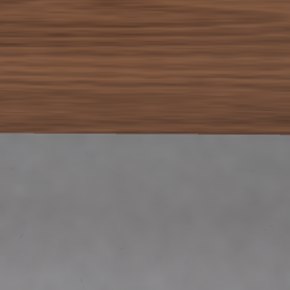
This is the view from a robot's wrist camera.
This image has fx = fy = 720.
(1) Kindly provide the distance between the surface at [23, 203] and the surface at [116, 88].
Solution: ~740 millimetres
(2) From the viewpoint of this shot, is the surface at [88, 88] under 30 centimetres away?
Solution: yes
